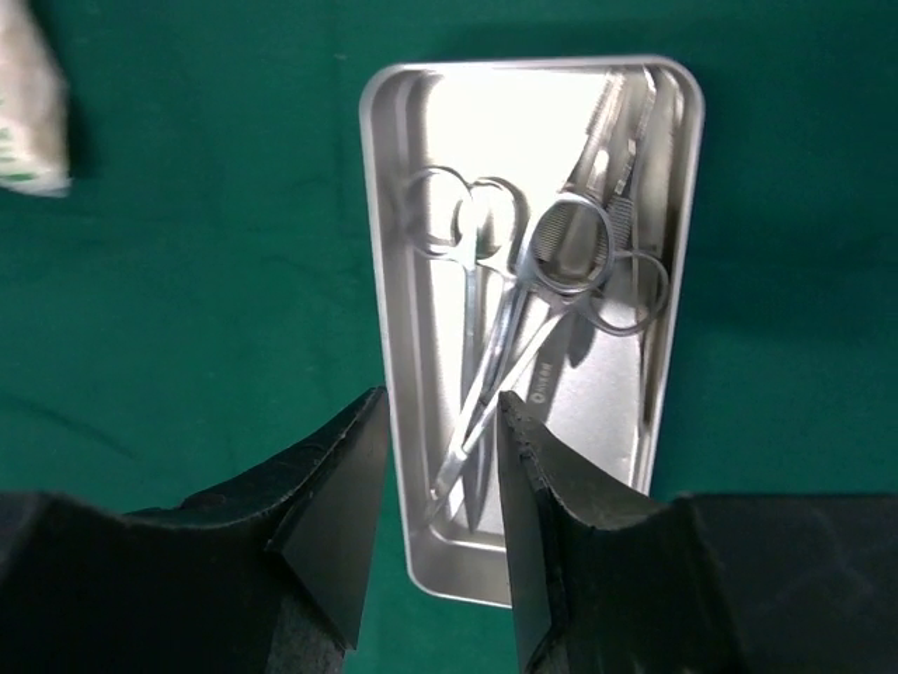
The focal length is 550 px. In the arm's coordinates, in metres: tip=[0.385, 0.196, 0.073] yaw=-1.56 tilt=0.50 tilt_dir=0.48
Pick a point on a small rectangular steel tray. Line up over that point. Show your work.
Small rectangular steel tray: at (500, 118)
Where the gripper would land: (486, 318)
Error right in the image ≈ 0.004 m
Error up in the image ≈ 0.068 m
Image right, in the arm's axes = (cos(yaw), sin(yaw)) = (cos(-1.56), sin(-1.56)) = (0.011, -1.000)
Image up, in the arm's axes = (-sin(yaw), cos(yaw)) = (1.000, 0.011)
Move = error right × image right + error up × image up = 0.004 × (0.011, -1.000) + 0.068 × (1.000, 0.011) = (0.068, -0.003) m
New position = tip + move = (0.385, 0.196) + (0.068, -0.003) = (0.453, 0.193) m
Distance to move = √(0.068² + (-0.003)²) = 0.068 m
Lined up before moving (within 0.02 m)? 0.068 ≥ 0.02, so no
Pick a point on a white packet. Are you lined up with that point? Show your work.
White packet: at (32, 84)
Where the gripper would land: (486, 318)
Error right in the image ≈ -0.159 m
Error up in the image ≈ 0.079 m
Image right, in the arm's axes = (cos(yaw), sin(yaw)) = (cos(-1.56), sin(-1.56)) = (0.011, -1.000)
Image up, in the arm's axes = (-sin(yaw), cos(yaw)) = (1.000, 0.011)
Move = error right × image right + error up × image up = -0.159 × (0.011, -1.000) + 0.079 × (1.000, 0.011) = (0.077, 0.160) m
New position = tip + move = (0.385, 0.196) + (0.077, 0.160) = (0.462, 0.356) m
Distance to move = √(0.077² + 0.160²) = 0.178 m
Lined up (within 0.02 m)? 0.178 ≥ 0.02, so no
